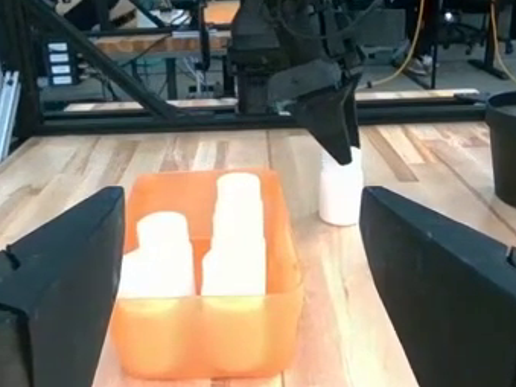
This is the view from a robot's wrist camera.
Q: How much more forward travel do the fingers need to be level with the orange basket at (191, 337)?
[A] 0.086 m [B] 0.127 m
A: [B] 0.127 m
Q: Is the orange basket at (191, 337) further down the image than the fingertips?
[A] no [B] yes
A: [B] yes
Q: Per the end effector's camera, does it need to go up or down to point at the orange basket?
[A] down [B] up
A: [A] down
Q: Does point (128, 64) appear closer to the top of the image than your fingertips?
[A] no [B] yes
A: [B] yes
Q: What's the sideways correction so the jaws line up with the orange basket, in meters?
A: Left: 0.020 m
